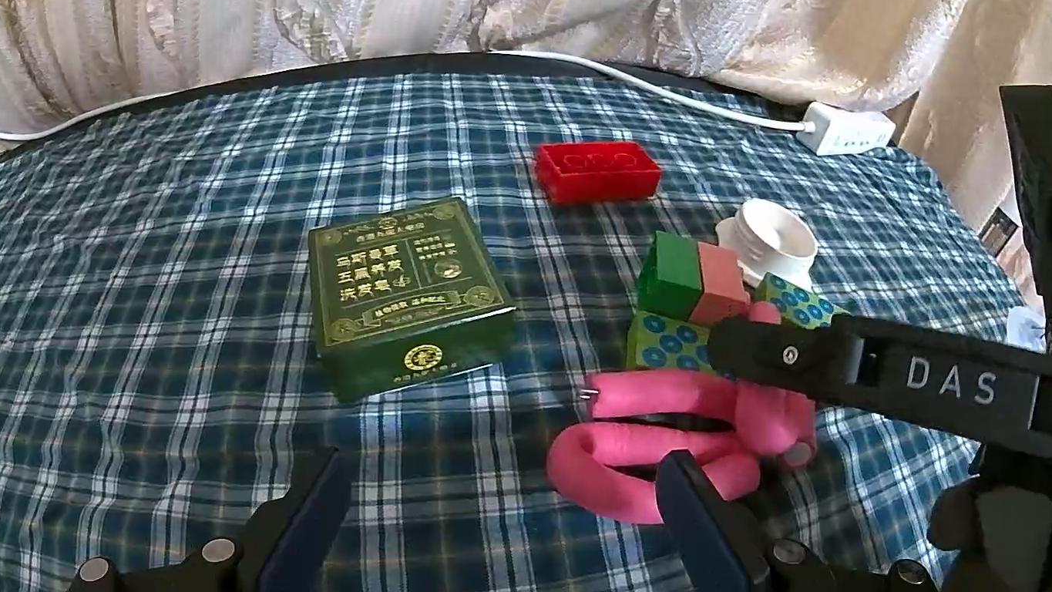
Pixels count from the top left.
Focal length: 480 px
Prompt: Suppose the red brick seen at (595, 172) stays put and the white cap seen at (769, 247) gets nudged away from it. Seen from the camera, does the white cap seen at (769, 247) slide left or right?
Response: right

Prompt: Suppose the robot is aiming for the white cap seen at (769, 247) but is positioned above the red brick seen at (595, 172) by mistake. To fix this, should it move right or left?
Response: right

